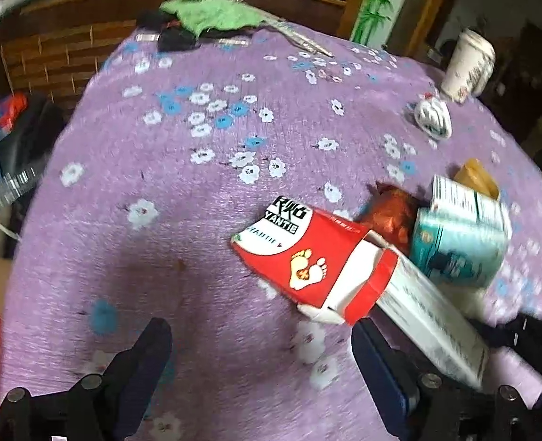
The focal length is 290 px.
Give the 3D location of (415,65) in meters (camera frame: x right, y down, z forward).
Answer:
(0.389, -0.427, 0.634)

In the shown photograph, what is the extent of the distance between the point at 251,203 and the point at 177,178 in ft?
0.209

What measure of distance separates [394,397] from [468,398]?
2.5cm

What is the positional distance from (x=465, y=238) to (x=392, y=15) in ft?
3.297

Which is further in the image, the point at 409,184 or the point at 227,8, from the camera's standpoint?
the point at 227,8

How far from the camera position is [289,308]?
0.589 ft

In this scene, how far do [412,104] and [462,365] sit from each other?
1.482 feet

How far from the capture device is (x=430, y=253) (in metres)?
0.190

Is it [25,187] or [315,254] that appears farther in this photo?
[25,187]

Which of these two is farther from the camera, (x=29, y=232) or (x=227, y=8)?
(x=227, y=8)

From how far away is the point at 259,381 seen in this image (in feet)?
0.485

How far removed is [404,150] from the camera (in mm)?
331

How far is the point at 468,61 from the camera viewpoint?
1.536 feet

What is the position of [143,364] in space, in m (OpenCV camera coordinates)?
(-0.041, 0.045, 0.077)

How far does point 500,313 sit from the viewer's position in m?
0.213

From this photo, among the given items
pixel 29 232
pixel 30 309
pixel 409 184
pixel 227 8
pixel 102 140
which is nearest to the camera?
pixel 30 309

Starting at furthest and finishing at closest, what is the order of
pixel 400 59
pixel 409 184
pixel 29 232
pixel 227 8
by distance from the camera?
pixel 400 59
pixel 227 8
pixel 409 184
pixel 29 232

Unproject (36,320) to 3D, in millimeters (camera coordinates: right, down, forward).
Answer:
(-150, 60, 131)

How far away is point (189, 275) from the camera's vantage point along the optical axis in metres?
0.179

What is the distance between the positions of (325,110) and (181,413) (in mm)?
340

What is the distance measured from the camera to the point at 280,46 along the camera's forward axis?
0.459m

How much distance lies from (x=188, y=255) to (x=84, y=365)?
0.100 metres

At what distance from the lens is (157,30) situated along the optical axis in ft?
1.289
